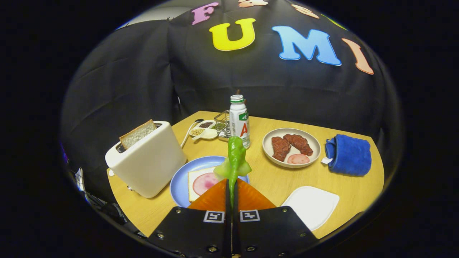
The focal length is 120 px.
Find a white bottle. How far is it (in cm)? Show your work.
Pixel: (239, 120)
Edges: (229, 122), (249, 120)
Size in the image = √((249 − 229)² + (122 − 120)²) = 20 px
True size ≈ 6.1 cm
Distance from the camera = focal length × true size ÷ size in the image = 120 × 6.1 ÷ 20 = 36.6 cm
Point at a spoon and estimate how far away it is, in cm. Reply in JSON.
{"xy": [207, 134], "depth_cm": 52.5}
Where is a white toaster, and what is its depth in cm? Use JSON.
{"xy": [148, 161], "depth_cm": 22.6}
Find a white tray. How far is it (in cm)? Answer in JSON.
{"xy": [312, 206], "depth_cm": 16.7}
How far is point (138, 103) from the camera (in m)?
0.665
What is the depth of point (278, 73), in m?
0.503
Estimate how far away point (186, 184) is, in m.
0.282
